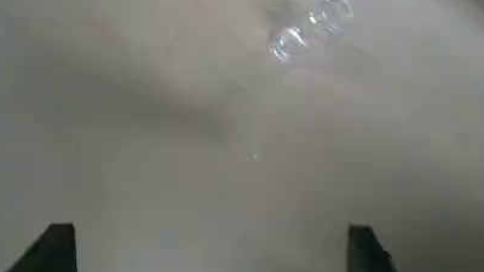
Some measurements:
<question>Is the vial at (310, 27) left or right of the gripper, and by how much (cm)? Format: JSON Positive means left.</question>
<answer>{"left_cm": -5.8}</answer>
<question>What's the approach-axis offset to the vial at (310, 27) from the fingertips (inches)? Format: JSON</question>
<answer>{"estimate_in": 8.2}</answer>
